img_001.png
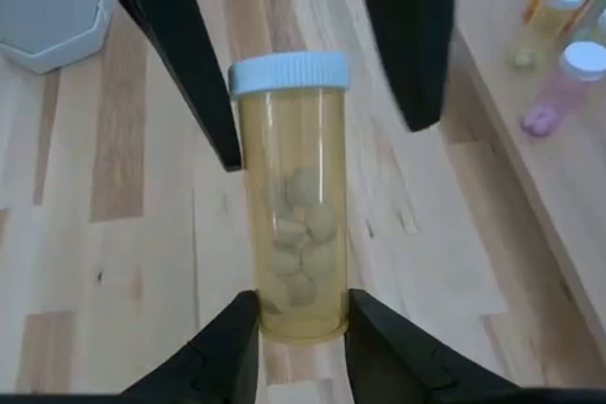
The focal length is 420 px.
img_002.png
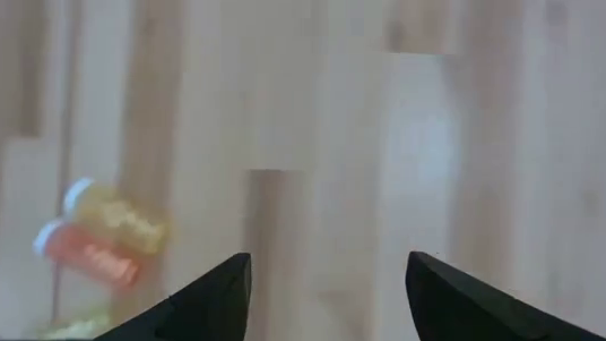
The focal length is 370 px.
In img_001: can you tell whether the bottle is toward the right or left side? right
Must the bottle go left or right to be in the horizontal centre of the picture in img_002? right
